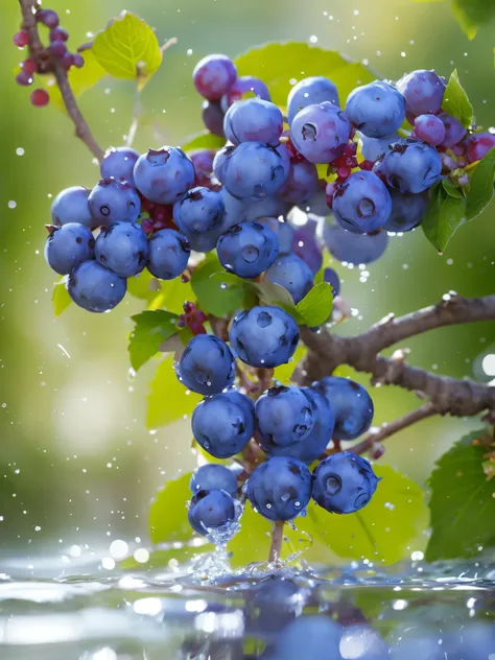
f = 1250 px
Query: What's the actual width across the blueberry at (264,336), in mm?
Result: That'd be about 13 mm.
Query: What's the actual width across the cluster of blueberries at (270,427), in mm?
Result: That'd be about 41 mm.
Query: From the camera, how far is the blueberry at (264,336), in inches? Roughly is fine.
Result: It's 9 in away.
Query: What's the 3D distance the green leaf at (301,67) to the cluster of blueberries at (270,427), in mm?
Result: About 125 mm, straight-line.
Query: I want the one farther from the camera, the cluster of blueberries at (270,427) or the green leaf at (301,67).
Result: The green leaf.
